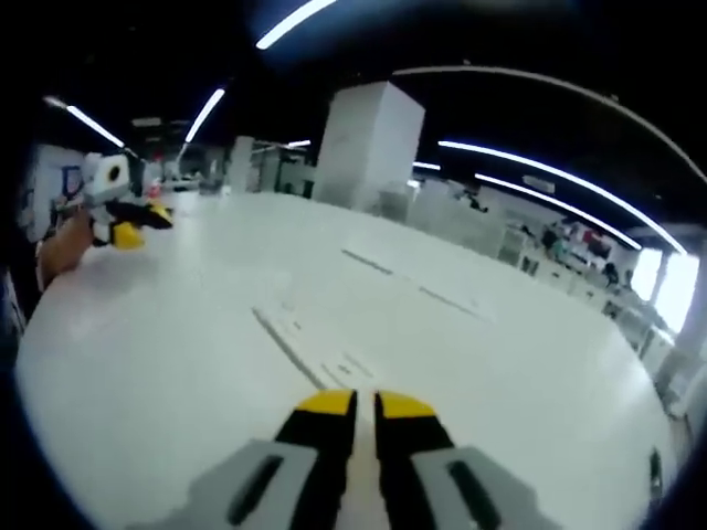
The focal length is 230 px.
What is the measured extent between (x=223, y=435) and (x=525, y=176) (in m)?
6.521

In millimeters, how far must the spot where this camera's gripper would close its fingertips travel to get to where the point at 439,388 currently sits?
62

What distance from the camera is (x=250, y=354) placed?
0.149 meters

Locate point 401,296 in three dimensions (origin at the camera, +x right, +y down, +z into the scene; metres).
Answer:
(0.053, 0.023, 0.305)

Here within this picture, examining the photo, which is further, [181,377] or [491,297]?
[491,297]

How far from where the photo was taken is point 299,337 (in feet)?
0.598

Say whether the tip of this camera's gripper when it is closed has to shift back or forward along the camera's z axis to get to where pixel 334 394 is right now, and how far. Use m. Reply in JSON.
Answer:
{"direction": "back", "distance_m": 0.027}

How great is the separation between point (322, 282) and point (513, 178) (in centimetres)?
604.4

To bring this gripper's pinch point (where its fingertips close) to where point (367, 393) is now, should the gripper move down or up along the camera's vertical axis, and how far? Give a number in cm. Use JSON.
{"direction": "down", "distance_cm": 2.1}

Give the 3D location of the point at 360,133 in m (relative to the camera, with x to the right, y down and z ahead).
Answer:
(-0.007, -1.878, 2.572)

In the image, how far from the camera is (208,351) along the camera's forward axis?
0.137m

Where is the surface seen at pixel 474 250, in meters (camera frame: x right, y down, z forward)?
(0.487, -0.124, 0.914)

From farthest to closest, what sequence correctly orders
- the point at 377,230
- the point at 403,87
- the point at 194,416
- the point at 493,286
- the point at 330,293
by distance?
the point at 403,87 → the point at 377,230 → the point at 493,286 → the point at 330,293 → the point at 194,416

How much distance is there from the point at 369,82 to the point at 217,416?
11.543 feet

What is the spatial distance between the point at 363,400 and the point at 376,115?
308.1cm

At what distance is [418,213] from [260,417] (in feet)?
3.803

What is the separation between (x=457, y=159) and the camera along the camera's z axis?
4623 mm

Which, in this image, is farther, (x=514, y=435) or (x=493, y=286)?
(x=493, y=286)

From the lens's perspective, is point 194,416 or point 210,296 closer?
point 194,416

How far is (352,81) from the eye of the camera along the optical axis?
2459mm

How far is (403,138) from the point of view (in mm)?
2876

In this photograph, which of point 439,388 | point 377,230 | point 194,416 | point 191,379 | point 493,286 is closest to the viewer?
point 194,416

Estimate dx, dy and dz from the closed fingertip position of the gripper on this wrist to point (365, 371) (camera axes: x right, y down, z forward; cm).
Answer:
(-0.8, 1.3, 3.4)

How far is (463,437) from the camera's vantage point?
113 millimetres

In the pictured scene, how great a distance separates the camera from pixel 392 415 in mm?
87

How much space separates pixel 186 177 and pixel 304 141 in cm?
303.6

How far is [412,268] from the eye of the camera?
1.406 ft
